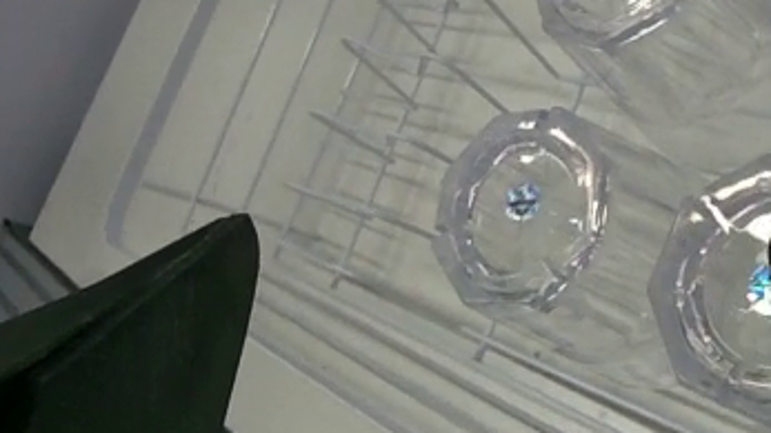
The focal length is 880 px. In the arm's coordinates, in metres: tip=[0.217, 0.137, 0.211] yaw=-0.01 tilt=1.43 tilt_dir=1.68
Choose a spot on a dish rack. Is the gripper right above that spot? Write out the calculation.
Dish rack: at (396, 32)
Spot straight below the gripper: (746, 316)
Gap right in the image ≈ -0.247 m
Gap up in the image ≈ 0.237 m
Image right, in the arm's axes = (cos(yaw), sin(yaw)) = (cos(-0.01), sin(-0.01)) = (1.000, -0.010)
Image up, in the arm's axes = (-sin(yaw), cos(yaw)) = (0.010, 1.000)
Move = gap right · image right + gap up · image up = -0.247 · (1.000, -0.010) + 0.237 · (0.010, 1.000) = (-0.245, 0.239) m
New position = tip + move = (0.217, 0.137) + (-0.245, 0.239) = (-0.028, 0.376) m
Distance to move = √((-0.245)² + 0.239²) = 0.342 m
Lined up (within 0.02 m)? 0.342 ≥ 0.02, so no
